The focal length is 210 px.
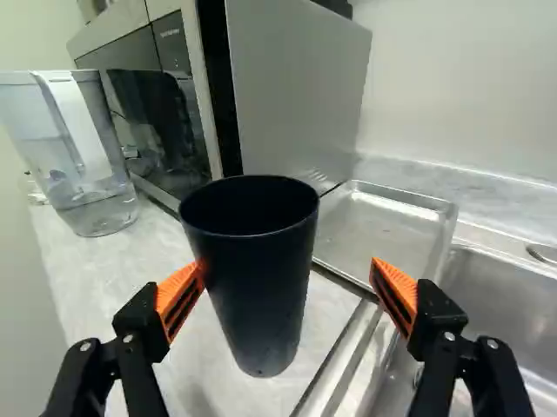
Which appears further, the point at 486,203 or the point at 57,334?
the point at 486,203

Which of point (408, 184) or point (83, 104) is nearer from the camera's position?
point (83, 104)

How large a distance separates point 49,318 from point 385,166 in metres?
0.64

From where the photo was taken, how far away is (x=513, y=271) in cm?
32.3

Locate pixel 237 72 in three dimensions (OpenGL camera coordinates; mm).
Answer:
(-49, 144, -204)

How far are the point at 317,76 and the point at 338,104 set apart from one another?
8.6cm

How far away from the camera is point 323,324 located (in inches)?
9.29

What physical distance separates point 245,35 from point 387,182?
1.434 ft

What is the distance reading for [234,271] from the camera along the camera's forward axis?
0.11m

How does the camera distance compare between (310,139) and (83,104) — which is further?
(310,139)

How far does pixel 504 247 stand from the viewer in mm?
348

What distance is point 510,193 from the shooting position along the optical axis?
383 millimetres

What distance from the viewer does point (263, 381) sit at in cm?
19.1

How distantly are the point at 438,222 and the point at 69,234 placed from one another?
70.5 cm

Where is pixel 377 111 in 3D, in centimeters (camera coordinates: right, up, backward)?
(21.5, 25.4, -49.3)

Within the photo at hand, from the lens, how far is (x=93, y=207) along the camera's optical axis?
0.35 m

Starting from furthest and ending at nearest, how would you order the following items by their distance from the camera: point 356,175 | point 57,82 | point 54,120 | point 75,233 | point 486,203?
point 356,175 → point 486,203 → point 75,233 → point 54,120 → point 57,82

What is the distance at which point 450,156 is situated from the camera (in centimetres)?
43.9

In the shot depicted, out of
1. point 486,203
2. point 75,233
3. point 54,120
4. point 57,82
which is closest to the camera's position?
point 57,82

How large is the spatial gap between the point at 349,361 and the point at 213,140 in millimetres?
262

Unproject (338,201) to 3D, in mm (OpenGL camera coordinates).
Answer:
(119, 39, -484)

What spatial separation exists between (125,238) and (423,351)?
1.469ft

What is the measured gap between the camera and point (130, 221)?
1.324ft
